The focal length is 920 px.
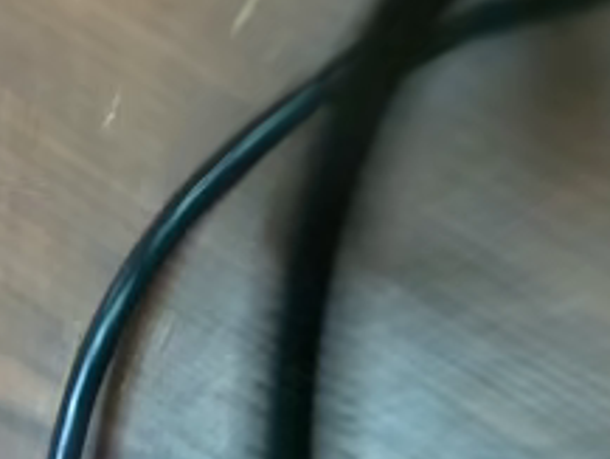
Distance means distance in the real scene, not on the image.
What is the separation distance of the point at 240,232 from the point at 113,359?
0.104 ft

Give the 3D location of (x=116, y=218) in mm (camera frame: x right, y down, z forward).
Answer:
(-29, -2, 148)

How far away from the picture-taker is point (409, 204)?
0.435ft

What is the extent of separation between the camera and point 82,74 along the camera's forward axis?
14.4 cm

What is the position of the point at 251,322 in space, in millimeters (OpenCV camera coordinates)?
(-8, 14, 145)

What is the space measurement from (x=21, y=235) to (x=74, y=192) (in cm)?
1.3

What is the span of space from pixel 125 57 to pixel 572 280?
7.5 cm

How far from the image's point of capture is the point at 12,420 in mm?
163

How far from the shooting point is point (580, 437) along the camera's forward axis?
13.3 centimetres

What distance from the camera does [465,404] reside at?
0.137 m

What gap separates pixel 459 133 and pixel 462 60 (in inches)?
0.41

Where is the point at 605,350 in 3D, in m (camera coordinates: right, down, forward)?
(0.043, 0.017, 0.128)

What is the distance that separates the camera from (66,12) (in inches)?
5.63

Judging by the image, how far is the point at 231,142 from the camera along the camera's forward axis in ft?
0.457

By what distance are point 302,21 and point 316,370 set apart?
53mm

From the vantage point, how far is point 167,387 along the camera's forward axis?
153 mm

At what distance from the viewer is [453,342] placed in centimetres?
13.5

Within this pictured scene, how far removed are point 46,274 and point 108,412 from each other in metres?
0.025

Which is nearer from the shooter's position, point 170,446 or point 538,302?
point 538,302
